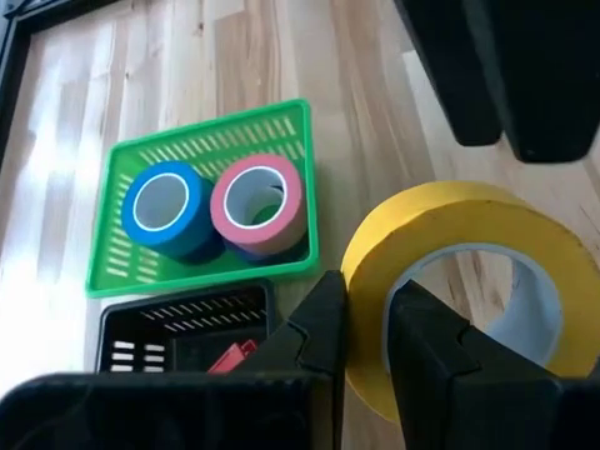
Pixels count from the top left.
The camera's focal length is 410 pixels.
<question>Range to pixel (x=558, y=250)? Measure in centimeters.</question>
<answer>8.3</answer>
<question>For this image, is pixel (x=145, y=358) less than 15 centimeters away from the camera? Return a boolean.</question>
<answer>False</answer>
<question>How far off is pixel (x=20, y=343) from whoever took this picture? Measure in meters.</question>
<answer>0.335</answer>
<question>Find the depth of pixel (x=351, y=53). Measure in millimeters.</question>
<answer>332</answer>
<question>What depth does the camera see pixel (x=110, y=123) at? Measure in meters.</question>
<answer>0.397</answer>
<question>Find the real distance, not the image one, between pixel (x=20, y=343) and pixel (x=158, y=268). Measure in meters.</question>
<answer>0.137</answer>
